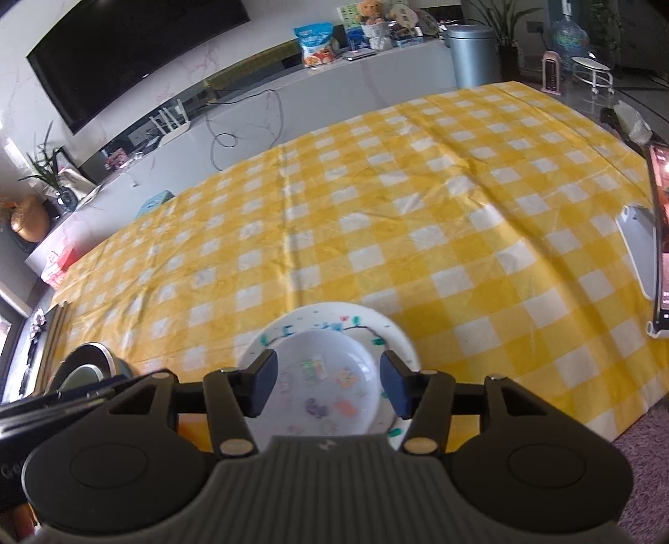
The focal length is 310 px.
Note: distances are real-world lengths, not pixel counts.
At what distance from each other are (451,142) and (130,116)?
1.790 metres

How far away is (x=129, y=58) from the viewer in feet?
3.400

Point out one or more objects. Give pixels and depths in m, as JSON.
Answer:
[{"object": "large dark wall screen", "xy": [126, 55], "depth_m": 1.013}]

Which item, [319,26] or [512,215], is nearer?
[512,215]

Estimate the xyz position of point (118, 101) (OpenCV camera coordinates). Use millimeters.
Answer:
(-1185, -1016, 1243)

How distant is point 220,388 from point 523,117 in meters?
0.529

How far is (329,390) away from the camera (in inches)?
8.19

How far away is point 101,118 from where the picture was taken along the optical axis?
4.193ft

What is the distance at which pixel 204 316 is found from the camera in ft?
1.044

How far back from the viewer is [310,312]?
0.252 metres

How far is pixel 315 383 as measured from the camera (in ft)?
0.705

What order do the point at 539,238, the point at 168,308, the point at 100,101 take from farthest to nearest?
the point at 100,101, the point at 168,308, the point at 539,238

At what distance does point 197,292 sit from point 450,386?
1.063ft

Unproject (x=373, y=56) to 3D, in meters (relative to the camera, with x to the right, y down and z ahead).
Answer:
(0.211, -1.074, 1.202)

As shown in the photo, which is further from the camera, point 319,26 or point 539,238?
point 319,26

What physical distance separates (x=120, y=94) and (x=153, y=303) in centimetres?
156.5

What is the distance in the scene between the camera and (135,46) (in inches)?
39.37

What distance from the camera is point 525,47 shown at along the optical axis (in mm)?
1316
